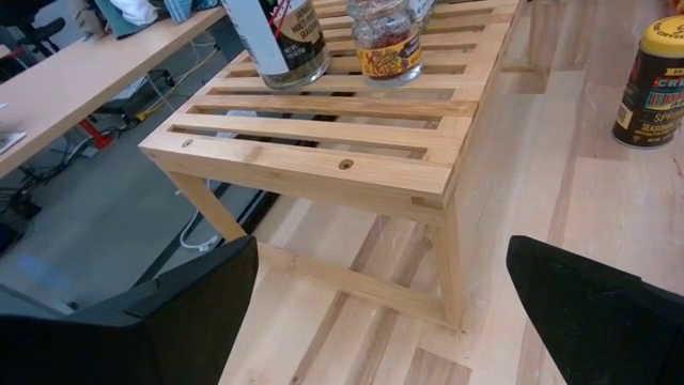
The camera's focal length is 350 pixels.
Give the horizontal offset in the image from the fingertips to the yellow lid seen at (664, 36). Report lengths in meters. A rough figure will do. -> Right: 0.25 m
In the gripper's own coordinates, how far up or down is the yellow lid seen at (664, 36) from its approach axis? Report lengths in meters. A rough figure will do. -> Up: 0.08 m
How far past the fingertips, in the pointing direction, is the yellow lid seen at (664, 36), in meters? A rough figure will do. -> 0.21 m
